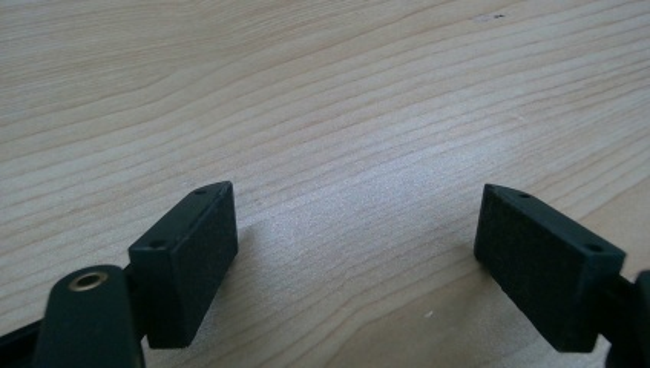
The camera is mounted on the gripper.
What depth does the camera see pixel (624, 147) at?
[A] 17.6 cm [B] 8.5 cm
A
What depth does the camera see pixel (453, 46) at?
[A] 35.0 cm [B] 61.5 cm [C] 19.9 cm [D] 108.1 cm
C
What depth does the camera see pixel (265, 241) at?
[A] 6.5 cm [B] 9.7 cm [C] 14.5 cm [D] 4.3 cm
C
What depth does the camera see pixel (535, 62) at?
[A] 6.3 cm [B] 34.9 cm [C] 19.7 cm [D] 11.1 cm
C
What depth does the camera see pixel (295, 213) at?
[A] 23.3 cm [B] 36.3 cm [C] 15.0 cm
C
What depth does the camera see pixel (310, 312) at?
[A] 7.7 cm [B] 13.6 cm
B
